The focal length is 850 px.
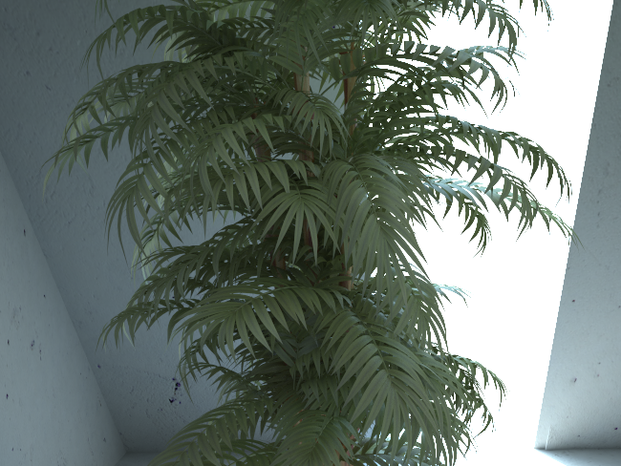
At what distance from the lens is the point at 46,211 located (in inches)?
111

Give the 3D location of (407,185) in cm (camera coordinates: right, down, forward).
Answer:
(16, -8, 139)

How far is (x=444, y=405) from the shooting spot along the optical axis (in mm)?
1317

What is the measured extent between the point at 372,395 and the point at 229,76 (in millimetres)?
697

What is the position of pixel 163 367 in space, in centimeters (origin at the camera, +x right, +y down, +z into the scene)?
(-57, 53, 332)

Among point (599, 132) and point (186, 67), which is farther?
point (599, 132)

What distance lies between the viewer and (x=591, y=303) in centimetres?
295

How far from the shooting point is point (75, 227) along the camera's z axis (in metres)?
2.85

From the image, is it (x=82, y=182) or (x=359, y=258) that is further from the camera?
(x=82, y=182)

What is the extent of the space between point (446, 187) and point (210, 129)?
48 centimetres

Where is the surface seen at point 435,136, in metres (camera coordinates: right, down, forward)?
(0.23, -0.18, 1.59)

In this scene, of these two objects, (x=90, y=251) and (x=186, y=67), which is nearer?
(x=186, y=67)

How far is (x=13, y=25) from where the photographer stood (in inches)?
93.4

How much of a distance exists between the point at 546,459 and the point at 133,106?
7.74ft

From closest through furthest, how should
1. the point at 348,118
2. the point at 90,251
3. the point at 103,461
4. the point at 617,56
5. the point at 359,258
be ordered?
the point at 359,258 < the point at 348,118 < the point at 617,56 < the point at 90,251 < the point at 103,461

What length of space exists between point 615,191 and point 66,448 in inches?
82.7

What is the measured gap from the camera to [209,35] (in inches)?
66.0

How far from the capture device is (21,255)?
9.10 ft

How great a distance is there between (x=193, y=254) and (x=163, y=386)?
1928mm

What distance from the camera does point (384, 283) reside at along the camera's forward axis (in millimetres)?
1438

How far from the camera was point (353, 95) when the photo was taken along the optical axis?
5.11ft

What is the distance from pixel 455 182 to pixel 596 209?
1.14 meters

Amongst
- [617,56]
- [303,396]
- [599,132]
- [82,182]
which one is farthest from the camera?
[82,182]
